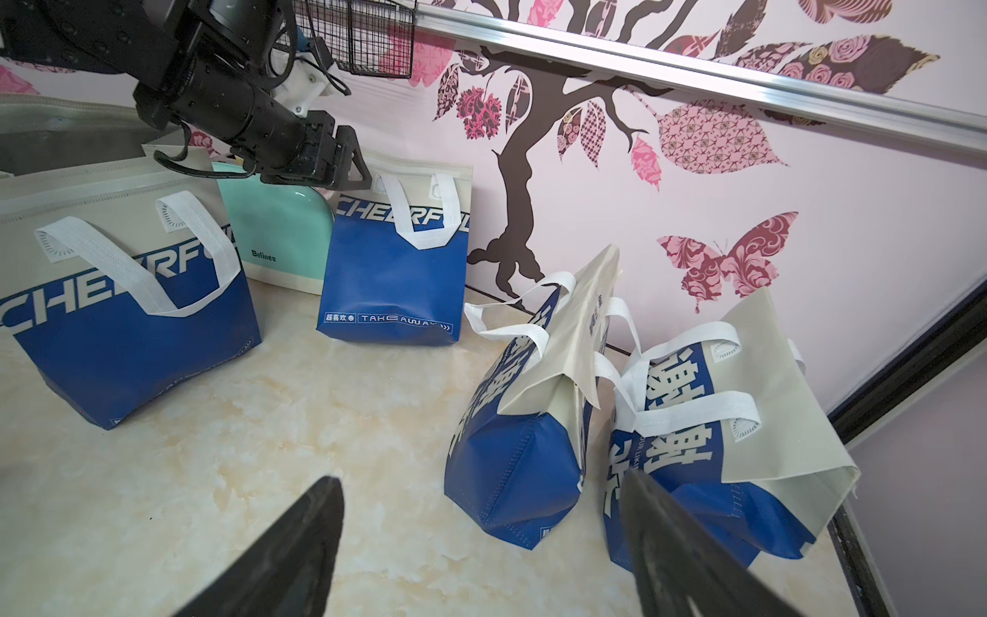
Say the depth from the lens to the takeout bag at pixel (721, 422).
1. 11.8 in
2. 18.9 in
1.
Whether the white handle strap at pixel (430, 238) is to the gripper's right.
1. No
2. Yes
1.
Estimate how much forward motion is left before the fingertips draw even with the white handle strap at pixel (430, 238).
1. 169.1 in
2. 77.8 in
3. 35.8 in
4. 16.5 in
4.
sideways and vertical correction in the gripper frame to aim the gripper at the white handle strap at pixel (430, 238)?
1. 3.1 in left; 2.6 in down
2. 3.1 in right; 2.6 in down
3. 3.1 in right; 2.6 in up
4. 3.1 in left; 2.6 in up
1.
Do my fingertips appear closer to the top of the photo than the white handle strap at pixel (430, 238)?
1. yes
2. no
2.
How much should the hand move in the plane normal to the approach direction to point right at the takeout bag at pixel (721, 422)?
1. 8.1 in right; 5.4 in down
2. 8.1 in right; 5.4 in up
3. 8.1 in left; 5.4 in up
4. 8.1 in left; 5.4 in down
1.
